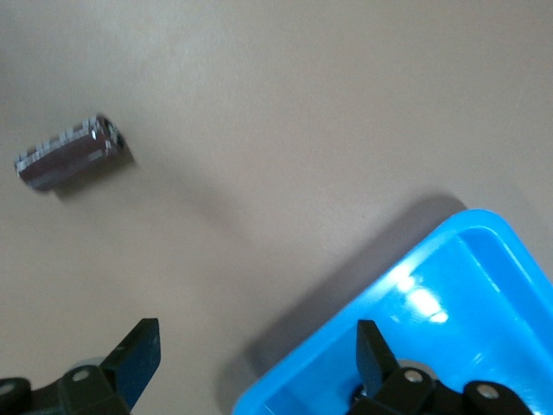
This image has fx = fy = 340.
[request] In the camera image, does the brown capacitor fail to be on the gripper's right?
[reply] Yes
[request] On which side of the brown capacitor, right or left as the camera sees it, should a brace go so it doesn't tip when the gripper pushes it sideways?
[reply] Left
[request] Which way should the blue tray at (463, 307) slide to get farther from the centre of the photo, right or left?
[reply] Right
